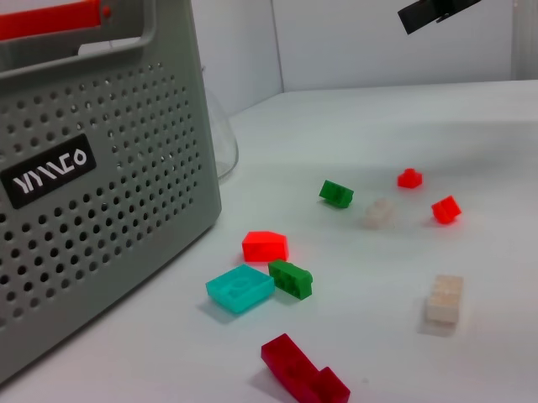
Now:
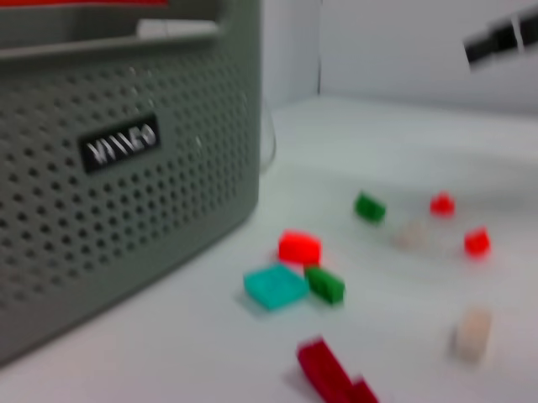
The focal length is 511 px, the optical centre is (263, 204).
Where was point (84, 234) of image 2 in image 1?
[24, 271]
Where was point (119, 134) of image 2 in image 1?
[49, 164]
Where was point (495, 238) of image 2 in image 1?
[464, 204]
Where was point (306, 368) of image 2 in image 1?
[271, 366]
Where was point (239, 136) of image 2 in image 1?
[186, 145]
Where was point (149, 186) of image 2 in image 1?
[90, 210]
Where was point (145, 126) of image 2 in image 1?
[76, 151]
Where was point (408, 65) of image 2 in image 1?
[365, 49]
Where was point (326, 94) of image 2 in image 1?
[290, 91]
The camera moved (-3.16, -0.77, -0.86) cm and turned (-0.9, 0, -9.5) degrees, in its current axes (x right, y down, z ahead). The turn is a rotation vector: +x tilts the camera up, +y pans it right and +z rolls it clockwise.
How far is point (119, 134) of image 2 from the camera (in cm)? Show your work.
In image 1: (49, 164)
Lens distortion: small
Without the rotation = (49, 164) rotated by (0.9, 0, 9.5) degrees = (59, 121)
Shift in x = 59 - 119 = -60 px
Pixels from centre = 59 - 263 = -204 px
Depth = (focal length * move right - pixels from centre * move ahead) / shift = (511 * (-3.16) - (-204) * (-0.86)) / (-60) = (-1614.76 - 175.44) / (-60) = -1790.2 / (-60) = 29.8 cm
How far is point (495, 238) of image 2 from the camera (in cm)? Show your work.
In image 1: (464, 204)
Lens distortion: small
Without the rotation = (464, 204) rotated by (0.9, 0, 9.5) degrees = (462, 229)
Shift in x = 462 - 495 = -33 px
Pixels from centre = 462 - 263 = 199 px
Depth = (focal length * move right - pixels from centre * move ahead) / shift = (511 * (-3.16) - 199 * (-0.86)) / (-33) = (-1614.76 - (-171.14)) / (-33) = -1443.62 / (-33) = 43.7 cm
